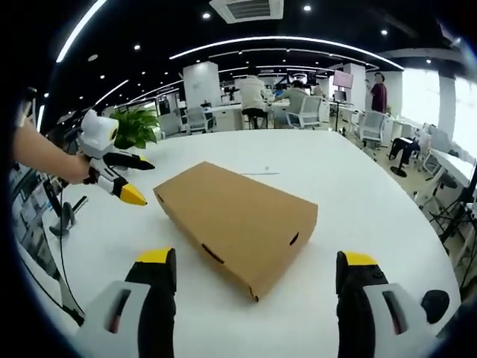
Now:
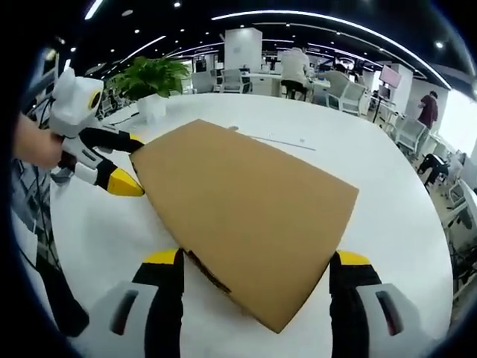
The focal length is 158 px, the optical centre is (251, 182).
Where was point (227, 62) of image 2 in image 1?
[189, 100]
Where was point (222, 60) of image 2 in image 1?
[184, 99]
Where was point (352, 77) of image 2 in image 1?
[308, 90]
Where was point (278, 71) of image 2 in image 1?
[237, 101]
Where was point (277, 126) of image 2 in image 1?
[245, 159]
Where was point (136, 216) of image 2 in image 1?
hidden
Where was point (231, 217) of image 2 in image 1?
[227, 232]
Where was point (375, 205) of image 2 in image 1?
[339, 203]
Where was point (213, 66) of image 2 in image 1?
[176, 105]
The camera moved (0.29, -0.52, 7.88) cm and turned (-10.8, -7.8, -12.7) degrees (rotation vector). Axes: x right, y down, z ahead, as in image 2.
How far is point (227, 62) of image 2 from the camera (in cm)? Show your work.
Match in image 1: (189, 100)
Lens distortion: too large to triangulate
Depth ≈ 433.7 cm
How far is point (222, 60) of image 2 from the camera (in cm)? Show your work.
Match in image 1: (184, 99)
Lens distortion: too large to triangulate
Depth ≈ 445.1 cm
